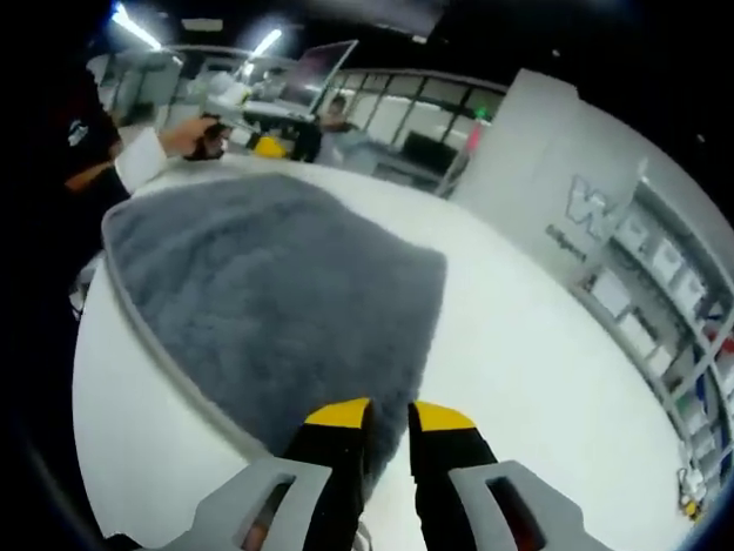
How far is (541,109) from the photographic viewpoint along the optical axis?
1.709 metres

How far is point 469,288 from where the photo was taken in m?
0.353

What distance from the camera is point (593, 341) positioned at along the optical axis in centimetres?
43.9

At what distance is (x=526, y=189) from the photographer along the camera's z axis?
2117 mm

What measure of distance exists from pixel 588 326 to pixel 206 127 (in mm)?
1052

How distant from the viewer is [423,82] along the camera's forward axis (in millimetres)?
3307

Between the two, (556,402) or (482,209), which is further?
(482,209)

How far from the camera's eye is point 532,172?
2023 mm

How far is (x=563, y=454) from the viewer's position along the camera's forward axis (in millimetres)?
139

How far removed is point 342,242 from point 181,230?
18.0 cm

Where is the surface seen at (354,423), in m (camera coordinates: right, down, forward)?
(-0.006, 0.055, 0.081)

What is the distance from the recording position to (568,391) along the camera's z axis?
227 mm

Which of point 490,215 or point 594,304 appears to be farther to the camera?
point 490,215

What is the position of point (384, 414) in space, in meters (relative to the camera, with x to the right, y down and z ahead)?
(0.010, 0.087, 0.140)

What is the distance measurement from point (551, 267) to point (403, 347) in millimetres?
2617

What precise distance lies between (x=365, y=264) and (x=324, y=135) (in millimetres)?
2713

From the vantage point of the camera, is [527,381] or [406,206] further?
[406,206]

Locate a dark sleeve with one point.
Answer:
(80, 142)
